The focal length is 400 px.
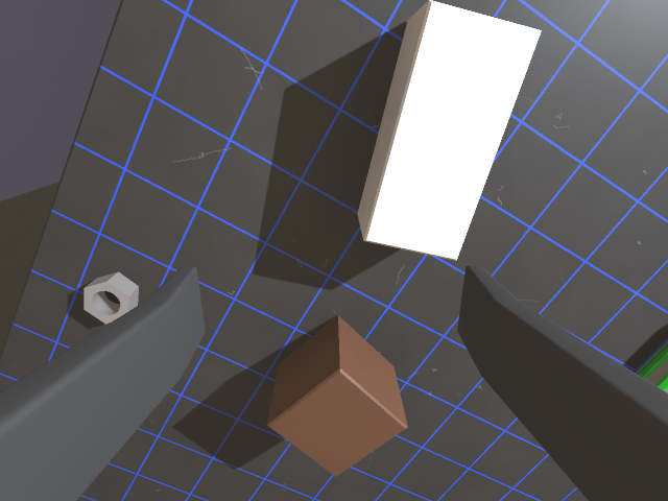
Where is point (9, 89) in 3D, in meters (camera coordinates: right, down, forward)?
(-0.533, -0.265, 0.661)

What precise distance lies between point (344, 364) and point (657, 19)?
0.234 m

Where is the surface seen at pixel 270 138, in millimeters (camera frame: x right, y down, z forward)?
(-34, -61, 218)

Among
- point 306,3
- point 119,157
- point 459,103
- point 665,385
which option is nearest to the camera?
point 459,103

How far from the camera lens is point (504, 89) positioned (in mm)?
166

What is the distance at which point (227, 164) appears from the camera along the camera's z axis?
223 mm

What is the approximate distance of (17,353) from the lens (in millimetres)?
267

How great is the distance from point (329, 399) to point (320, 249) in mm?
84

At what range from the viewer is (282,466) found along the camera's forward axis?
0.306 metres

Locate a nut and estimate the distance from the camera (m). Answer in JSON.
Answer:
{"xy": [103, 304], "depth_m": 0.247}

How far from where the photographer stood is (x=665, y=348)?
26.2 centimetres

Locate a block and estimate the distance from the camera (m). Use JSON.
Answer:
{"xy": [442, 127], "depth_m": 0.171}

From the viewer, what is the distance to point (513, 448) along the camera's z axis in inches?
11.89

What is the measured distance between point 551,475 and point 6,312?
1.570 meters

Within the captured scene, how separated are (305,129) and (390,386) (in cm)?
15.8

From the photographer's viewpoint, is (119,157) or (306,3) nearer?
(306,3)

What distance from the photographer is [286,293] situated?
0.829ft

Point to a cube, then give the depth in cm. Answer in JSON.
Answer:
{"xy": [336, 398], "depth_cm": 21.4}

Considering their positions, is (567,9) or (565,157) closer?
(567,9)

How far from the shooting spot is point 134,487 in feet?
1.028
